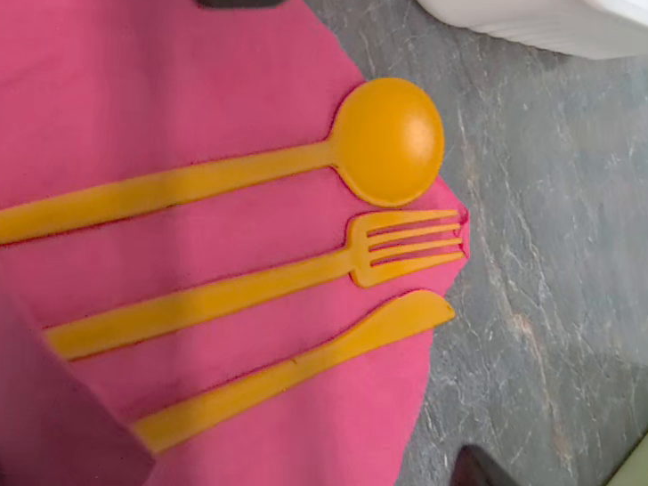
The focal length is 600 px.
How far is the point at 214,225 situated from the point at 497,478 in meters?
0.095

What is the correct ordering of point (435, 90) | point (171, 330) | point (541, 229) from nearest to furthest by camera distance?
point (171, 330), point (435, 90), point (541, 229)

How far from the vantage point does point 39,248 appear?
0.126m

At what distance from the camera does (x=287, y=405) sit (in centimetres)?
18.5

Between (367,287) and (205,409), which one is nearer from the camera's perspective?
(205,409)

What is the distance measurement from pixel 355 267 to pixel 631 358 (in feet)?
0.884

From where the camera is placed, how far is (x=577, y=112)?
1.212ft

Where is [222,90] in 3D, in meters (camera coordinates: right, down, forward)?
(-0.030, -0.042, 0.167)

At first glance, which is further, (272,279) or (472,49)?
(472,49)

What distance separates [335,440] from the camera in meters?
0.201

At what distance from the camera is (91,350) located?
0.444 ft

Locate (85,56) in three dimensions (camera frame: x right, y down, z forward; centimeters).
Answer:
(-5.8, -4.2, 13.4)

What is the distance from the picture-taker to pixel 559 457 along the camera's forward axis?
330mm

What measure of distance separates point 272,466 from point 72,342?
0.242 ft

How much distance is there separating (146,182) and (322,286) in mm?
74

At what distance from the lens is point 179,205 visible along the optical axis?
0.155 m

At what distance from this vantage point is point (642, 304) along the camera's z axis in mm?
432

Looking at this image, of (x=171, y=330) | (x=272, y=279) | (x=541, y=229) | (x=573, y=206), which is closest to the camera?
(x=171, y=330)

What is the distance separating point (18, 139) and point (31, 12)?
0.028 metres

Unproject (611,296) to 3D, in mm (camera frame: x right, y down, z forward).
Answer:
(161, 25, 391)

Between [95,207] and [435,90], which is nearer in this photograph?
[95,207]

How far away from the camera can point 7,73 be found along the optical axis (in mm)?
120
